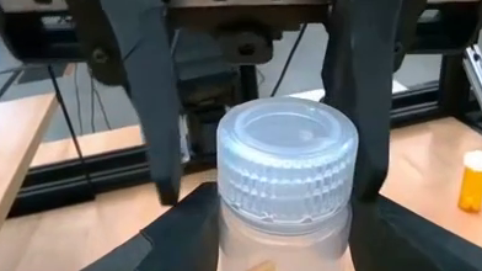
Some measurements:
Operator: How far off is the white cap seen at (287, 138) from whoever took this picture?
A: 0.151 meters
B: 0.088 meters
C: 0.030 meters
D: 0.052 meters
Robot: B
Operator: How wide is the white cap seen at (287, 138) from the gripper's point of view?
A: 0.008 meters
B: 0.029 meters
C: 0.004 meters
D: 0.015 meters
Robot: B
